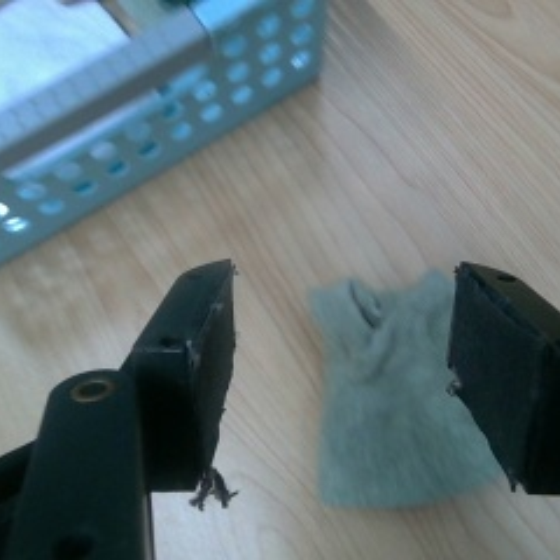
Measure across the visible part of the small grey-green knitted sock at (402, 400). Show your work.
Physical size ≈ 7.9 cm
Endpoints: (393, 293), (411, 505)
Size in pixels = √((411 - 393)² + (505 - 293)²) = 213 px
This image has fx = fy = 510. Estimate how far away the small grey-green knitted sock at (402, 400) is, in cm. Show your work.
Depth = focal length · physical size / size in pixels = 510 · 7.9 / 213 = 18.9 cm
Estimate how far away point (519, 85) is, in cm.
23.6
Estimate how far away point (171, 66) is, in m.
0.154
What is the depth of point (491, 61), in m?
0.239
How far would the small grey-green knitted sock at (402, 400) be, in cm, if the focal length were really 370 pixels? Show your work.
Depth = focal length · physical size / size in pixels = 370 · 7.9 / 213 = 13.7 cm
